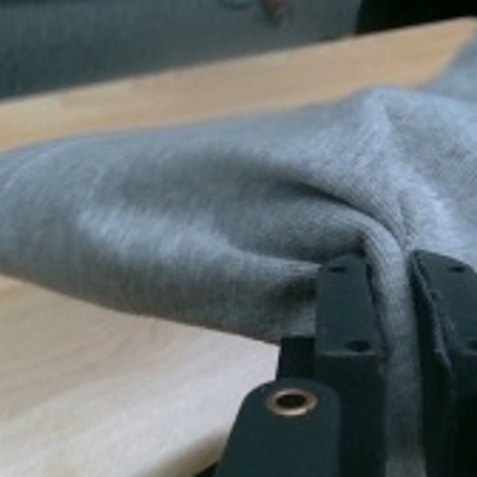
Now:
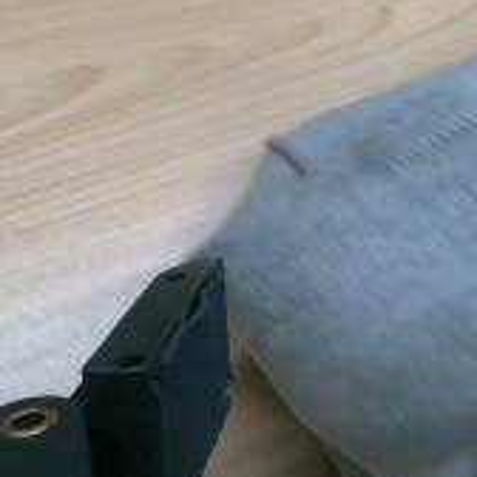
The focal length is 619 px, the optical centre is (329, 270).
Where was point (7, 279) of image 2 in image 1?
out of view
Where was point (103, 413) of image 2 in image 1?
on the gripper
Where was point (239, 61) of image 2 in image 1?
hidden
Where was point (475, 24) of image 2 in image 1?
hidden
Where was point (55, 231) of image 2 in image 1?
out of view
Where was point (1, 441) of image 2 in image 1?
on the gripper
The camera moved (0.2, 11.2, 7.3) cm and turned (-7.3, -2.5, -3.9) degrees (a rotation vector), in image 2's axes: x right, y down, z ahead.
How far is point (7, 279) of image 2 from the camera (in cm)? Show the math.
Same point in image 1: out of view, so can't triangulate
Depth ≈ 15.6 cm
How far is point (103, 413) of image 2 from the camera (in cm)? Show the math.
Same point in image 1: it moves with the camera, so can't triangulate
Depth ≈ 7.0 cm
